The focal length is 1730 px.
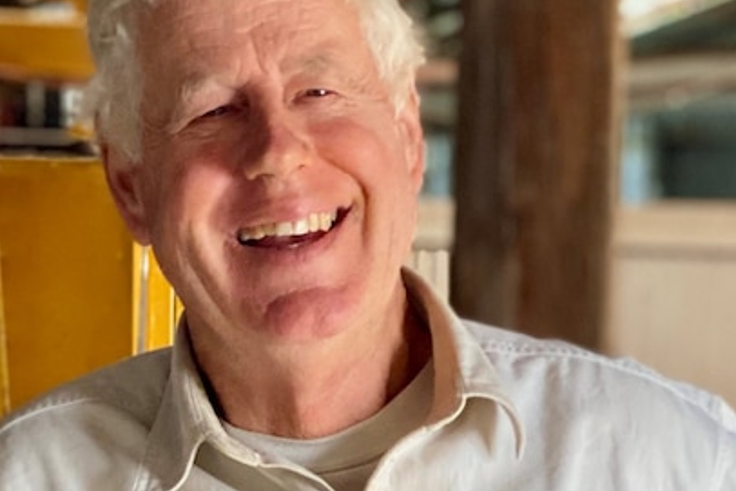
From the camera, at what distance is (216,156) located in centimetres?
156

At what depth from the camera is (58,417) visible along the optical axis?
1590mm

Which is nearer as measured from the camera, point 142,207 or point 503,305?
point 142,207

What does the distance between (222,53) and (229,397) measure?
1.03ft

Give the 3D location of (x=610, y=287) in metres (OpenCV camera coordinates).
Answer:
(0.57, 0.10, 4.06)

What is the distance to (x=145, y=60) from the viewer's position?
1.60m

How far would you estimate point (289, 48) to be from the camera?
1571 millimetres

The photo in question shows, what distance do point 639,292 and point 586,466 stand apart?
279 inches

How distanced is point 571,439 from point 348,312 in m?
0.23

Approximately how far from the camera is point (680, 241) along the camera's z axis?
8.50 meters

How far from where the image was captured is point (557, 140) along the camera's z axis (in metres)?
3.89

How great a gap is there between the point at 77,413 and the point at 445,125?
25.8 ft

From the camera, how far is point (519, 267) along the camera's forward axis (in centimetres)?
395

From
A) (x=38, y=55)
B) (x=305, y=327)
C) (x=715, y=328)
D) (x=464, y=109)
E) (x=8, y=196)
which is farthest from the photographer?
(x=715, y=328)

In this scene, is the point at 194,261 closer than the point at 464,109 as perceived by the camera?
Yes

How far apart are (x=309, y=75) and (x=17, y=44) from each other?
4.54 feet

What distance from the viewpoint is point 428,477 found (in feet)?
4.99

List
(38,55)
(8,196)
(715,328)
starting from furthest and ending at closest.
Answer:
(715,328)
(38,55)
(8,196)

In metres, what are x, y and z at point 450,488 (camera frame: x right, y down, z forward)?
(0.07, 0.21, 1.52)

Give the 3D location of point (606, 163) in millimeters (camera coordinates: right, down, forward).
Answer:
(539, -184, 3920)

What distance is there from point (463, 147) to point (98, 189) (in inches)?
77.8

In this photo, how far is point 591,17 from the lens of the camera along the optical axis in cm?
389

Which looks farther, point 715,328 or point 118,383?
point 715,328
